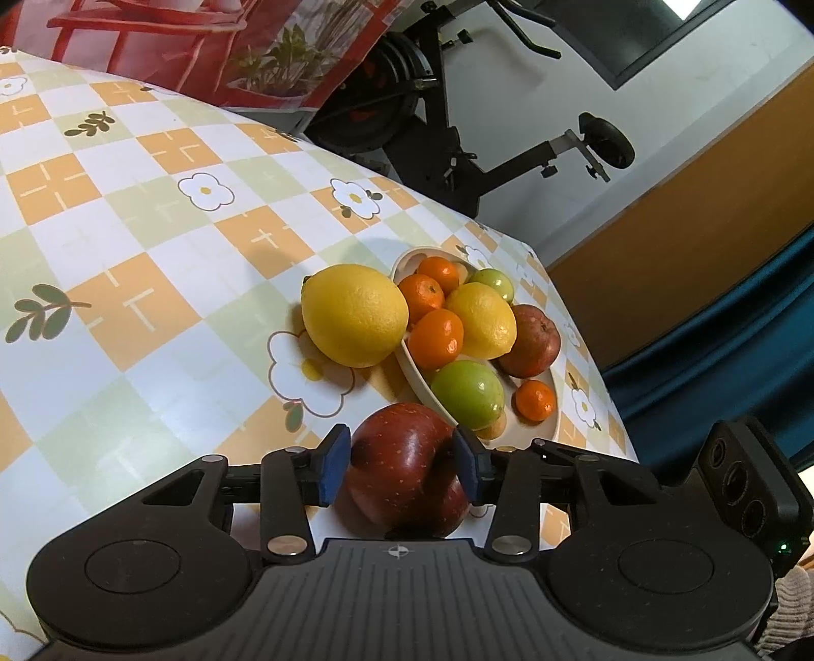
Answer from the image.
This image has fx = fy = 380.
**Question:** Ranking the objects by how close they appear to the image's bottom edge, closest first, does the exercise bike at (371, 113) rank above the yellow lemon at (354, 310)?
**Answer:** no

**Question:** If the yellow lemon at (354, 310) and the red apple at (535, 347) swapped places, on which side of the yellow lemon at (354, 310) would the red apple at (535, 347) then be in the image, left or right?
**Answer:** left

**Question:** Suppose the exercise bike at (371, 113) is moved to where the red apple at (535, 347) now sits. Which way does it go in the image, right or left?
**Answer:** right

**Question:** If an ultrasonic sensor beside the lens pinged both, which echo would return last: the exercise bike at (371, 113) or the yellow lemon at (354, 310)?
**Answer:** the exercise bike

